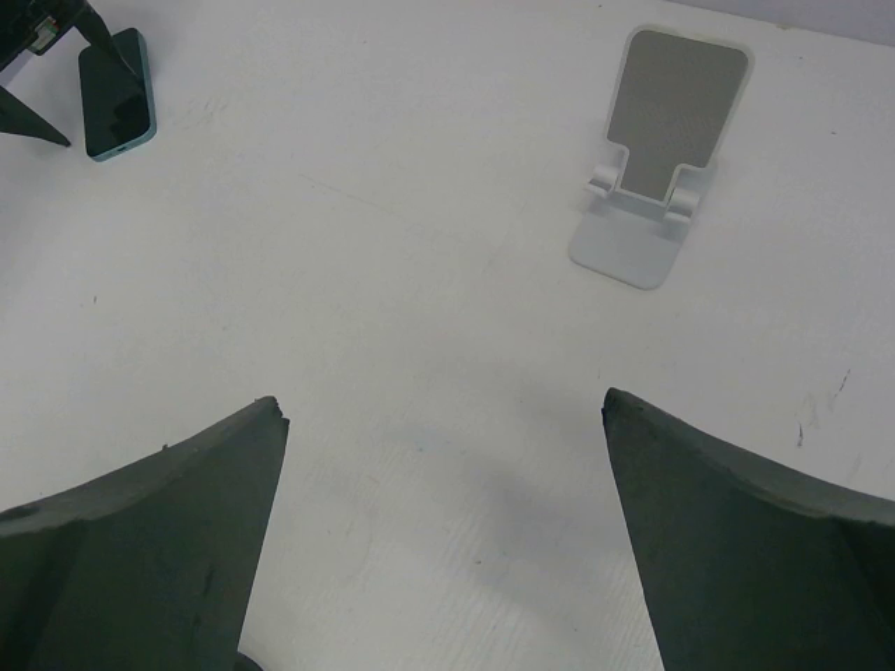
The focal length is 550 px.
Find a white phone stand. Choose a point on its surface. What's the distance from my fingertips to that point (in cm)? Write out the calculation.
Where the fingertips would meet: pixel (444, 407), depth ~ 14.9 cm
White phone stand: pixel (678, 87), depth ~ 28.8 cm
Forward = object depth - fingertip depth = 28.8 - 14.9 = 13.9 cm
Right of the fingertips ~ 12.4 cm
Down from the fingertips ~ -15.4 cm
Total distance = sqrt(forward**2 + right**2 + down**2) = sqrt(13.9**2 + 12.4**2 + (-15.4)**2) = 24.2 cm
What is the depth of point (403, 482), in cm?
35.0
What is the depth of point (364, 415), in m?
0.371
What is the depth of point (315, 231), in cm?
43.0
